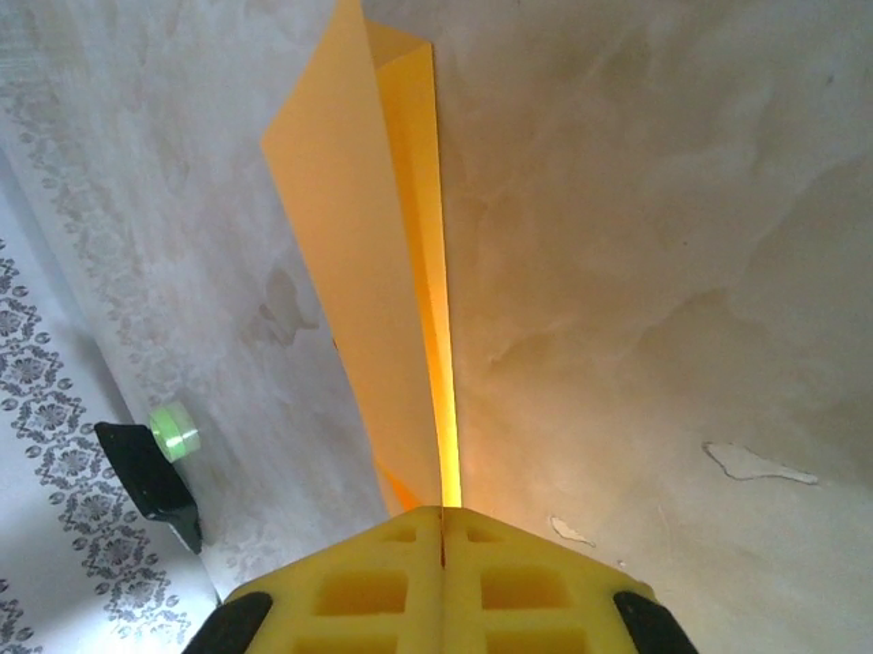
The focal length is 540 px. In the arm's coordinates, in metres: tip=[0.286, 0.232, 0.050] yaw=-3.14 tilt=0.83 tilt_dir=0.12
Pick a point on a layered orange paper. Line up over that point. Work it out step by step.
Layered orange paper: at (349, 143)
Going straight down, the gripper lands at: (573, 430)
Error right in the picture ≈ -0.062 m
Error up in the picture ≈ 0.052 m
Picture right, in the arm's axes = (cos(yaw), sin(yaw)) = (cos(-3.14), sin(-3.14)) = (-1.000, -0.002)
Picture up, in the arm's axes = (-sin(yaw), cos(yaw)) = (0.002, -1.000)
Move = error right × picture right + error up × picture up = -0.062 × (-1.000, -0.002) + 0.052 × (0.002, -1.000) = (0.062, -0.052) m
Target = tip + move = (0.286, 0.232) + (0.062, -0.052) = (0.348, 0.180) m
Length of the move = √(0.062² + (-0.052)²) = 0.081 m
Lined up already (within 0.02 m)? 0.081 ≥ 0.02, so no
